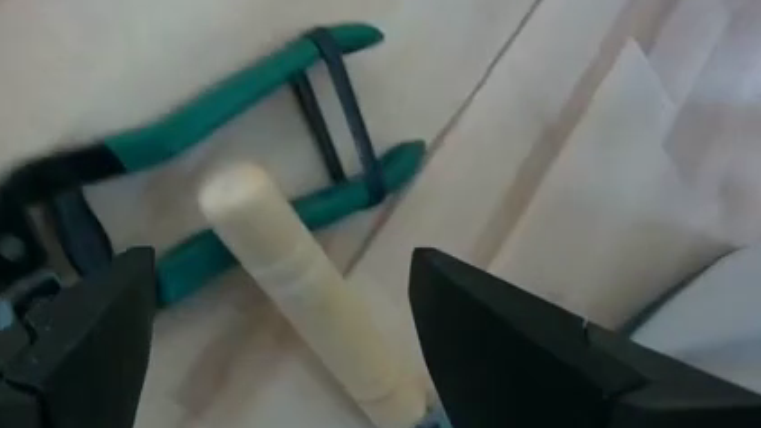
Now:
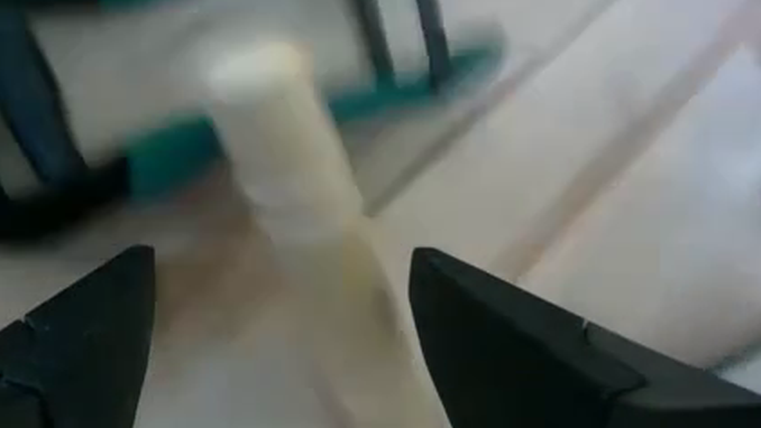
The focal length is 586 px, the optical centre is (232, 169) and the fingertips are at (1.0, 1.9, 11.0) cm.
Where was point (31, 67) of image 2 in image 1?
[87, 225]
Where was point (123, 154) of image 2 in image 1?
[155, 270]
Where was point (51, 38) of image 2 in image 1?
[98, 202]
